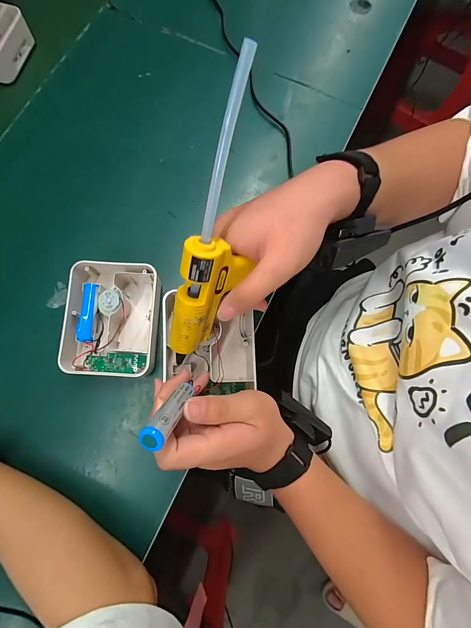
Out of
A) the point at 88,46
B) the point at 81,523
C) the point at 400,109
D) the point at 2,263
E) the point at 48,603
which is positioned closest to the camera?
the point at 48,603

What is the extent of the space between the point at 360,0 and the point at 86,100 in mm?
463

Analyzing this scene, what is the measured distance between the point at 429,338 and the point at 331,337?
135 mm

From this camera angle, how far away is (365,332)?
386mm

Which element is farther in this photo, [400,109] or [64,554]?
[400,109]

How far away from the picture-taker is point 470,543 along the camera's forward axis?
0.21m

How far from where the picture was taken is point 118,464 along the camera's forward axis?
0.32m

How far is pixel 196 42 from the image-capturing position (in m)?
0.47

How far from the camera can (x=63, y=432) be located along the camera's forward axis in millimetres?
326

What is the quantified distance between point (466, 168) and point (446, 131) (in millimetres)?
52

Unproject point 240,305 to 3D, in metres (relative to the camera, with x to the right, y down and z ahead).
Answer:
(0.002, -0.006, 0.254)

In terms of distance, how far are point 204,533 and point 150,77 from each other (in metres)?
1.10

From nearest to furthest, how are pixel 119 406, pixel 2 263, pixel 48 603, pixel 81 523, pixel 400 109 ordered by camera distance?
pixel 48 603
pixel 81 523
pixel 119 406
pixel 2 263
pixel 400 109

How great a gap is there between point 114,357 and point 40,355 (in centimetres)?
11.7

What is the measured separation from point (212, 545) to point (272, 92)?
1.09 m

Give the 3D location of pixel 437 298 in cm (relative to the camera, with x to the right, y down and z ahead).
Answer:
(17.8, -1.2, 28.6)

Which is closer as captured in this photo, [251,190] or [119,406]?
[119,406]

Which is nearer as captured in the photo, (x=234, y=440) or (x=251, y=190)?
(x=234, y=440)

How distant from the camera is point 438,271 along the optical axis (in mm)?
300

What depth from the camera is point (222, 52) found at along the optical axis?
461mm

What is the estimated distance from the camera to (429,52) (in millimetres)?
1106

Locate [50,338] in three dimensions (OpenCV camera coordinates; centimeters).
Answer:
(-24.8, 3.4, 36.7)

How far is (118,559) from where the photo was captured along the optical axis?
0.26m
